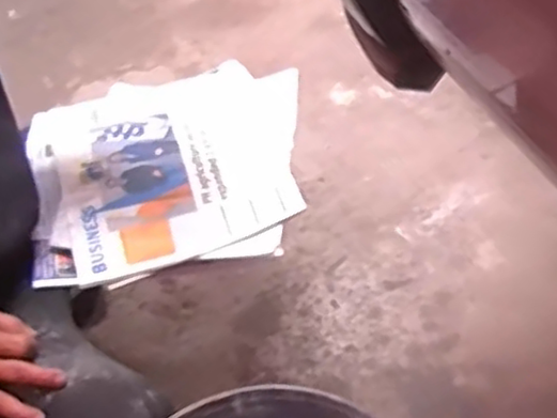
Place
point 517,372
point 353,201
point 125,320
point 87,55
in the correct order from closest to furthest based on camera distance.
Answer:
point 517,372 → point 125,320 → point 353,201 → point 87,55

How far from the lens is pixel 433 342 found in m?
1.07

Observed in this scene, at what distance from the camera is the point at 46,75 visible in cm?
169.9

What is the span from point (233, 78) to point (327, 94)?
458mm

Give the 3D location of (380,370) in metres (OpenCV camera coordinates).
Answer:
(0.147, 0.233, 1.048)

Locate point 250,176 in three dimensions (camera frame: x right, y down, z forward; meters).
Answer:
(-0.036, -0.042, 0.942)

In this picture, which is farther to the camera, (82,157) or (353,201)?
(353,201)

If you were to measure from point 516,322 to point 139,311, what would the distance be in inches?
23.04

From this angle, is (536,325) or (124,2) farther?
(124,2)

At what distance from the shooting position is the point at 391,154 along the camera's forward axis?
1.36 meters

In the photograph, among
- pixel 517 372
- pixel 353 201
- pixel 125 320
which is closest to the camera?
pixel 517 372

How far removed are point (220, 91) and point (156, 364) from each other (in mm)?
416

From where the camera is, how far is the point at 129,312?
3.822ft

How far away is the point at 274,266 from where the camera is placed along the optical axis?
1224mm

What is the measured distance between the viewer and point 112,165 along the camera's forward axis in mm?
948

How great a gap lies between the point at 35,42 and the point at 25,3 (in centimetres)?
12.1

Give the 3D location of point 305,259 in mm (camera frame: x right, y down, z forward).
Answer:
(45, 84, 1216)

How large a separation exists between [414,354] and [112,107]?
56.1cm

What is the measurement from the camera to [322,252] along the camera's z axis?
122.4cm

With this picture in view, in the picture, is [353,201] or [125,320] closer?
[125,320]

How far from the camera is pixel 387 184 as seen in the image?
1314 mm

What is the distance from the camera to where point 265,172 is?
0.94 metres

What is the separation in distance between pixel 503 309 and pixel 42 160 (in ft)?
2.29
